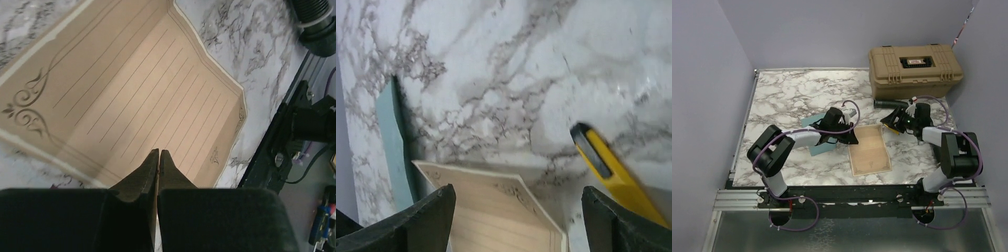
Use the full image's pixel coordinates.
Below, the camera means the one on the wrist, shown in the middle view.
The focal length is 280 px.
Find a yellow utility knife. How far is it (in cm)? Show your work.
Pixel: (611, 169)
Opposite edges: (608, 189), (629, 172)
Span in pixels = √((629 - 608)² + (189 - 172)²) = 27 px
Physical span ≈ 1.5 cm
Distance = focal length · physical span / span in pixels = 280 · 1.5 / 27 = 15.6 cm
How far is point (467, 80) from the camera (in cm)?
26.3
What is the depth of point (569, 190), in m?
0.188
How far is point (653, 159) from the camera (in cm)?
14.4
